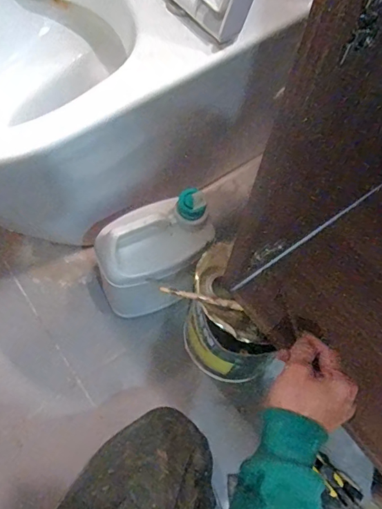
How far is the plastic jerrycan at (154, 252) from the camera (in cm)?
69.9
